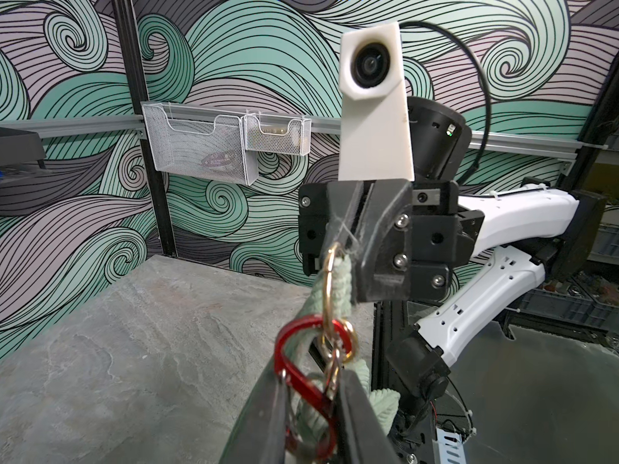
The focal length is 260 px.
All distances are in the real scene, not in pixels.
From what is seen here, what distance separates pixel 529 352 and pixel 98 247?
1.088 m

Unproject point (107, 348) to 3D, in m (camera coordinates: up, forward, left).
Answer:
(-0.226, 0.535, 0.417)

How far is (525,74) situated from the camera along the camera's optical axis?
0.487 metres

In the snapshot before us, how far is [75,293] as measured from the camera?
2.084ft

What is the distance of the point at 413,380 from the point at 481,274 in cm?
19.1

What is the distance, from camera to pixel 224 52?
0.618 metres

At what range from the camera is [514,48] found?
1.567 ft

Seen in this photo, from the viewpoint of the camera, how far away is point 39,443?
15.24 inches

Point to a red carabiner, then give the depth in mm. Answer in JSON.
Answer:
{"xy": [296, 362], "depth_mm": 88}

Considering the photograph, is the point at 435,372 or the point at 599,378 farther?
the point at 599,378

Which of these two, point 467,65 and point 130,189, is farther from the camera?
point 130,189

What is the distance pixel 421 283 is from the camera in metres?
0.152

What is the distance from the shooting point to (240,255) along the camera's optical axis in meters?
0.849

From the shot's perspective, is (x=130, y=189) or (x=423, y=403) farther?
(x=130, y=189)

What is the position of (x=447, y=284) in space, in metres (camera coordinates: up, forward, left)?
(-0.029, 0.151, -0.080)

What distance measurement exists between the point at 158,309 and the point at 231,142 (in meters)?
0.420

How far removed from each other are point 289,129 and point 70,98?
18.76 inches

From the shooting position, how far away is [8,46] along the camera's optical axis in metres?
0.467
